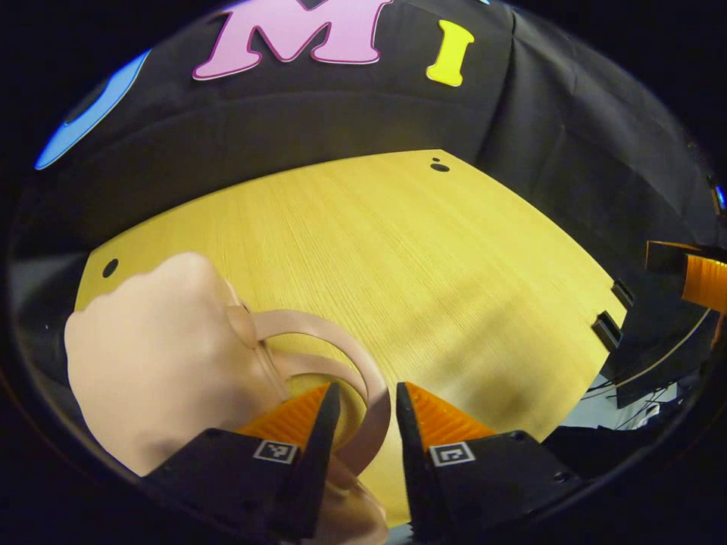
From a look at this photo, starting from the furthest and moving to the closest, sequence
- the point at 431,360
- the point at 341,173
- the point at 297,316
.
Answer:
1. the point at 341,173
2. the point at 431,360
3. the point at 297,316

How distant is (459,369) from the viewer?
0.25 meters

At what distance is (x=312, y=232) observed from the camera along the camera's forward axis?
37.0 centimetres

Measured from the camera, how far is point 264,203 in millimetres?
409

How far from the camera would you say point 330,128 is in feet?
1.41

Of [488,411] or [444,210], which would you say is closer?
[488,411]

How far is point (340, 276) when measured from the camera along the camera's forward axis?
320 millimetres

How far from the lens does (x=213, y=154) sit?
351 millimetres

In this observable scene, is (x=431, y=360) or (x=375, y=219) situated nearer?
(x=431, y=360)

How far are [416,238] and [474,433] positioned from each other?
342 mm

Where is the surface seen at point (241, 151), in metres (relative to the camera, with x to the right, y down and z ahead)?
(-0.244, -0.275, 0.382)

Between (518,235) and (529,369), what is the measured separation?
0.30 m

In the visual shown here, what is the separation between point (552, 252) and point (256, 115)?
66.1 centimetres

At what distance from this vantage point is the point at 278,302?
0.956ft

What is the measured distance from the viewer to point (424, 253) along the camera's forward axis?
360 millimetres

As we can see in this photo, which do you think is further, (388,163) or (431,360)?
(388,163)

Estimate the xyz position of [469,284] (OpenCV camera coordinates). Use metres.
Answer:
(0.154, 0.019, 0.330)

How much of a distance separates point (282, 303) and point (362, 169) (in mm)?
394

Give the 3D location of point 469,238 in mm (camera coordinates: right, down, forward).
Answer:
(185, -68, 390)

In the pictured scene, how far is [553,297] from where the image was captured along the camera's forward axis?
1.057 ft

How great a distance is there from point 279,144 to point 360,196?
0.21 metres

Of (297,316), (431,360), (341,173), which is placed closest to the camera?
(297,316)

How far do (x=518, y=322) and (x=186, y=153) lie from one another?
2.147ft
